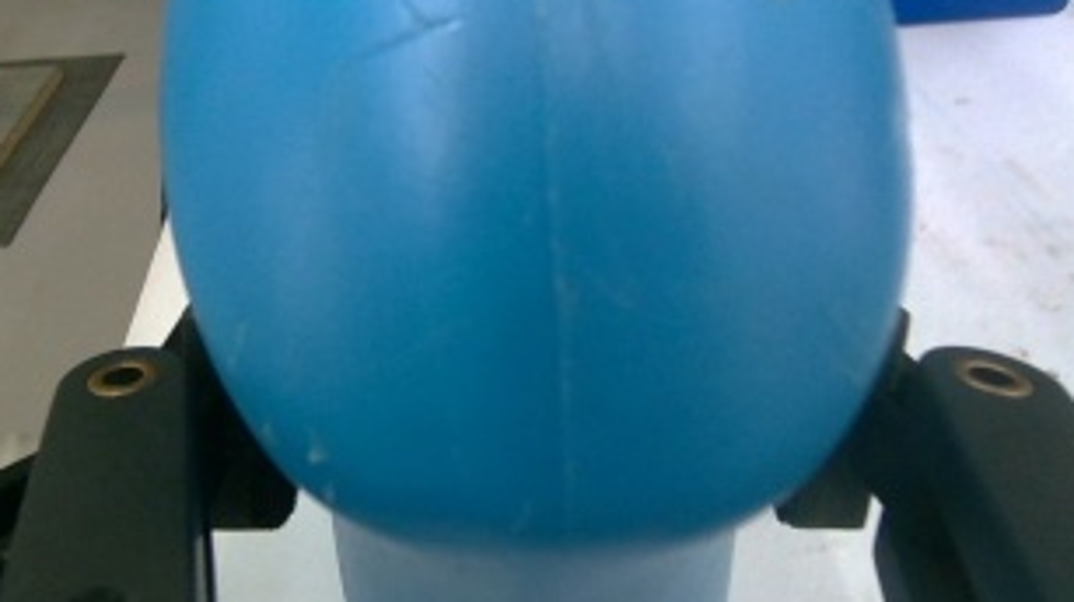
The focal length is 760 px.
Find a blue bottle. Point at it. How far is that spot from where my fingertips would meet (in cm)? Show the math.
Where the fingertips would meet: pixel (496, 243), depth ≈ 11.2 cm
Blue bottle: pixel (537, 176), depth ≈ 5.2 cm
Forward = object depth - fingertip depth = 5.2 - 11.2 = -6.0 cm
Right of the fingertips ≈ -0.2 cm
Down from the fingertips ≈ -0.8 cm
Distance = sqrt(forward^2 + right^2 + down^2) = sqrt((-6.0)^2 + (-0.2)^2 + (-0.8)^2) = 6.1 cm
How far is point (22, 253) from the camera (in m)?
1.233
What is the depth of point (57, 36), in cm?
178.7
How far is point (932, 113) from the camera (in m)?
0.290
